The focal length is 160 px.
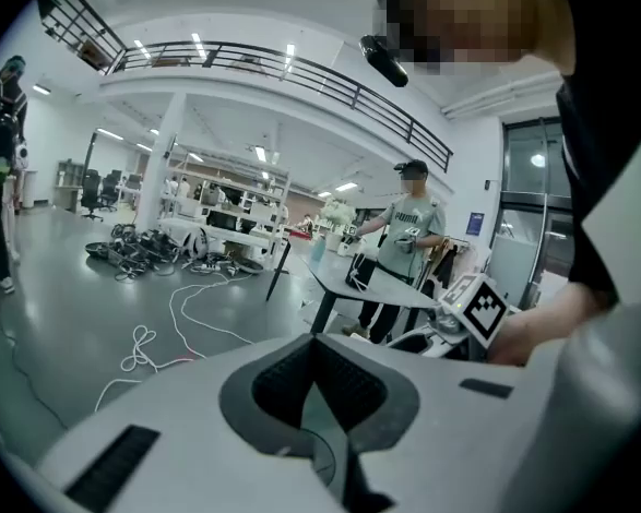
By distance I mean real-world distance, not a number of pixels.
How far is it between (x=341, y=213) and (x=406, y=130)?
344.1 centimetres

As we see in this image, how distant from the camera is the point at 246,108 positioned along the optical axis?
1.84m

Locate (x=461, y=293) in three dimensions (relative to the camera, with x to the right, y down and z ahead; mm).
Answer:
(185, 49, 179)

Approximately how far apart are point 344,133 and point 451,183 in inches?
102.67

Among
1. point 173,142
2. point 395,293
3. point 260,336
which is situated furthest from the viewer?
point 173,142

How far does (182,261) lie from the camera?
1663mm

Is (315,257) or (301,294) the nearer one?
(315,257)

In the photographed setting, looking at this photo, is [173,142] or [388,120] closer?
[173,142]

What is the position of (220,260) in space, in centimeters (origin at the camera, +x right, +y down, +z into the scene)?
(-133.9, 5.8, 198.0)

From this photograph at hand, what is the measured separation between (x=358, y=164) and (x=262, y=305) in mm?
3489

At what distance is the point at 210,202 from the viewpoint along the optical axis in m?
2.00

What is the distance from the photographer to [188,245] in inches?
69.94

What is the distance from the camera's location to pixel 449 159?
3027 mm

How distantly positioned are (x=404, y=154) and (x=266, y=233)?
9.613 ft

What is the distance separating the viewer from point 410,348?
9.00 inches

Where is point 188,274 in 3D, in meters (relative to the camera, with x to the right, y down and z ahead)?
(-1.433, 0.207, 1.487)

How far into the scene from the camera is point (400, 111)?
245.1 centimetres

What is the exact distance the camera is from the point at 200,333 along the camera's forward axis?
89.0 centimetres

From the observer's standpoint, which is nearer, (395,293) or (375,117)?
(395,293)

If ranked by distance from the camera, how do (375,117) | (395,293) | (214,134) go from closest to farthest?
(395,293), (375,117), (214,134)

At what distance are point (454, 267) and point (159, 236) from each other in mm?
4900

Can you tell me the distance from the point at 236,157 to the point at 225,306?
6.881 feet

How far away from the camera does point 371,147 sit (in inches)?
91.90
